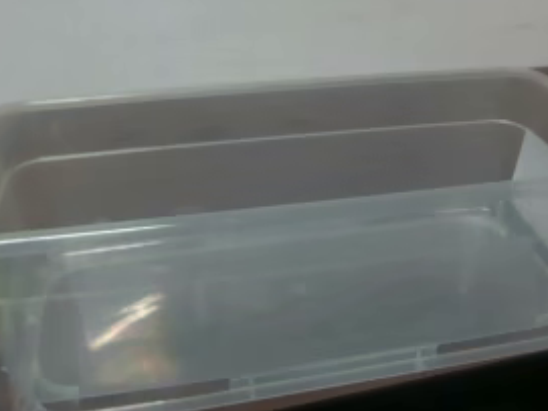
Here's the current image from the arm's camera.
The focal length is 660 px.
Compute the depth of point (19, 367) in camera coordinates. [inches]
11.5

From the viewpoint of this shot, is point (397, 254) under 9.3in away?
no

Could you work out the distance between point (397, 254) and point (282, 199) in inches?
4.5

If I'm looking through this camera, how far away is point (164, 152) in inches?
14.2

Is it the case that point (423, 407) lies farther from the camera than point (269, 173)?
no

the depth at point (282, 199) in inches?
15.6

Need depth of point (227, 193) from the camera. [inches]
15.1

